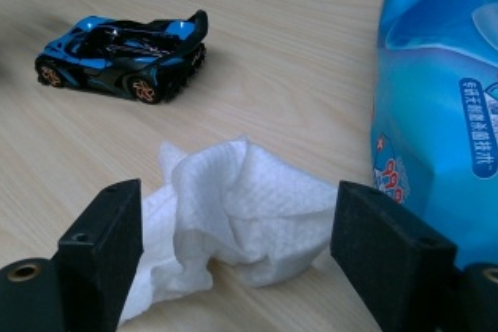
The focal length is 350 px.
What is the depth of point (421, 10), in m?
0.155
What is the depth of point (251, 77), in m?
0.239
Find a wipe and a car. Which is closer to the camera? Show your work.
Wipe: at (240, 210), depth: about 12.1 cm
Car: at (129, 59), depth: about 23.0 cm
Compare the depths: 12.1 < 23.0
Closer: wipe
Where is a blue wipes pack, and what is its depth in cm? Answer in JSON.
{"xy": [455, 134], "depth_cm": 10.5}
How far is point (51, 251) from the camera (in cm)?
17.6
